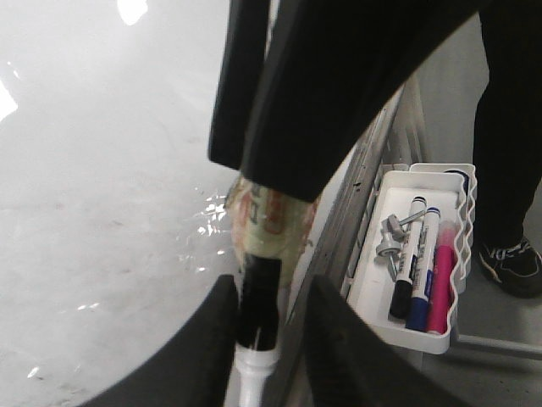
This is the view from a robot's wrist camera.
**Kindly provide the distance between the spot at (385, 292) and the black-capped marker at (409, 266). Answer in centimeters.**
around 3.3 cm

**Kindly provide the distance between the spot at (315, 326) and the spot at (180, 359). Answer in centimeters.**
around 3.5 cm

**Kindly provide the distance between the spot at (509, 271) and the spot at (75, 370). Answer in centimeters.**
around 108.8 cm

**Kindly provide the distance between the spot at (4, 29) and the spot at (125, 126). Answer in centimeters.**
around 7.2 cm

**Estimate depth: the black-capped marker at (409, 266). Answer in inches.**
around 15.5 in

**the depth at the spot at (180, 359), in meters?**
around 0.073 m

